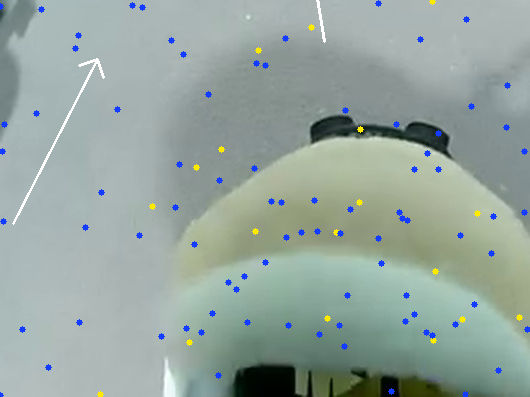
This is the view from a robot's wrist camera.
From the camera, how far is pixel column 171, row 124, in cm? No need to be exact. About 17 centimeters.
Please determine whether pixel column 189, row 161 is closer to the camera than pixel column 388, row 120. No.
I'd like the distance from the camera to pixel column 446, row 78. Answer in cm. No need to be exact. About 14 centimeters.
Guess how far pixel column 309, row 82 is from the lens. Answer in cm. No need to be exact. About 15 centimeters.
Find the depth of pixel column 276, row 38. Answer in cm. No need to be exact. About 16 centimeters.
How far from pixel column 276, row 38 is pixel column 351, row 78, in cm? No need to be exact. About 4 centimeters.
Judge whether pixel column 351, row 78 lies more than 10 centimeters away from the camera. Yes.
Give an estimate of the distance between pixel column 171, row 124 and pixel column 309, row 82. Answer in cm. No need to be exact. About 6 centimeters.
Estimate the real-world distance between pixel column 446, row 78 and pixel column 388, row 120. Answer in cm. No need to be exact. About 3 centimeters.
